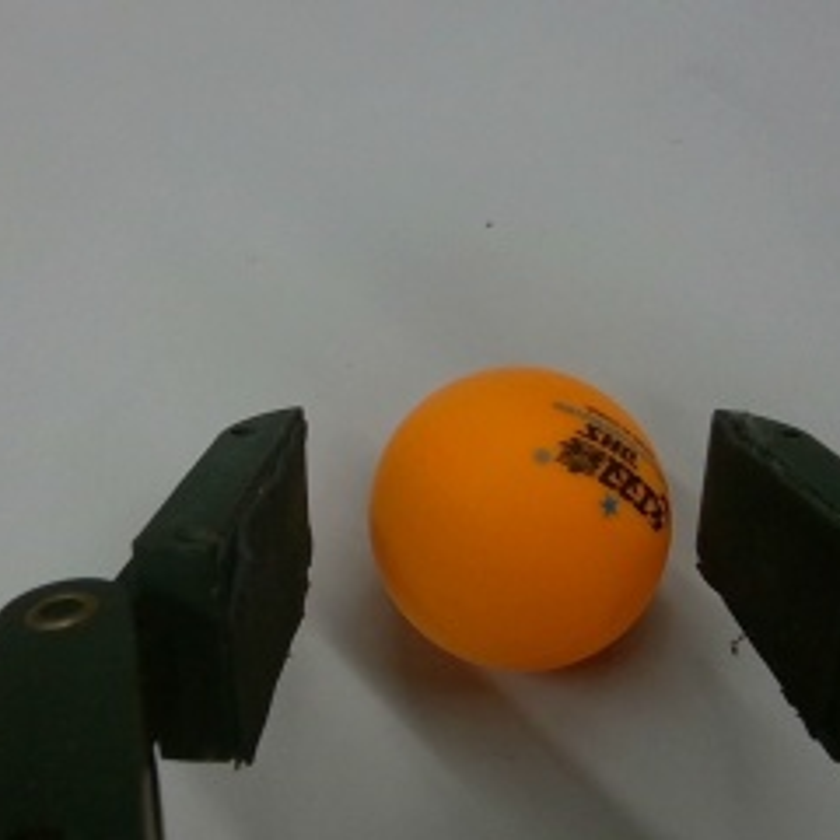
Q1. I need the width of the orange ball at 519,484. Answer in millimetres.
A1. 36 millimetres

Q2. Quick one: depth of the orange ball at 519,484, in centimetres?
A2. 8.5 centimetres

